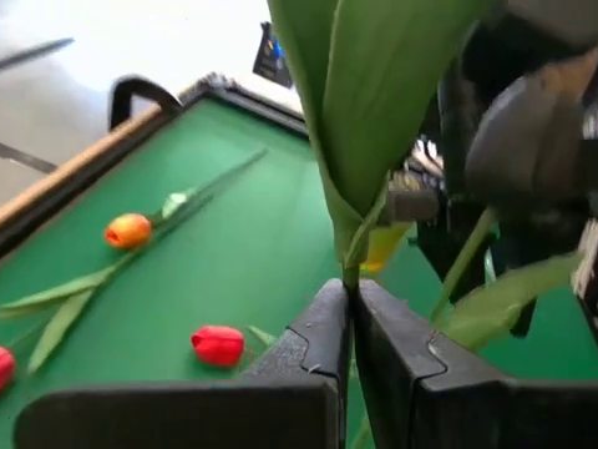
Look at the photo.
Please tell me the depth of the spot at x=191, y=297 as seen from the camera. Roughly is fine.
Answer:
Roughly 41 centimetres.
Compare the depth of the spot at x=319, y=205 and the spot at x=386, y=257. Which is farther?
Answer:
The spot at x=319, y=205 is further.
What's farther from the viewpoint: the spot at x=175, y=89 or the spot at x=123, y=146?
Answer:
The spot at x=175, y=89 is further.
